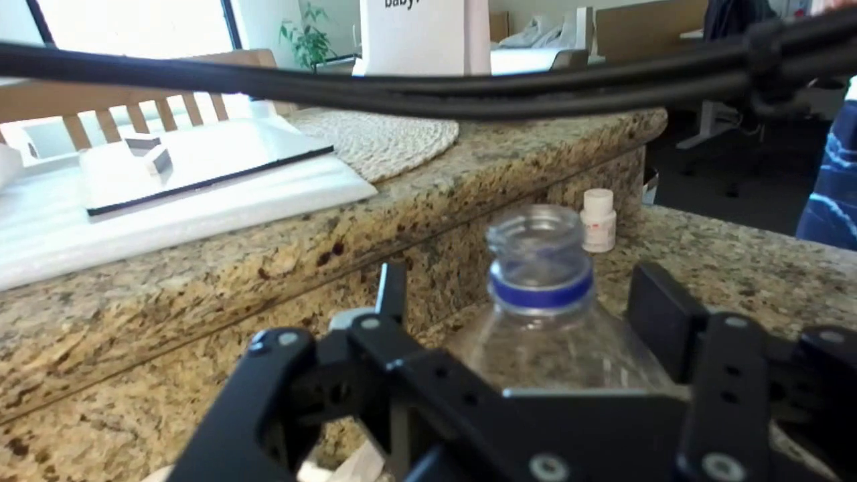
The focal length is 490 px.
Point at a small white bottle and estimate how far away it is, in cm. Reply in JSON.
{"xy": [598, 231], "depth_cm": 47.6}
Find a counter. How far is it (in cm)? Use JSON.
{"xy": [730, 268], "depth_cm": 43.6}
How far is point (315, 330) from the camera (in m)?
0.335
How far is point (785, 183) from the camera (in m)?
2.619
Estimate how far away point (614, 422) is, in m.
0.090
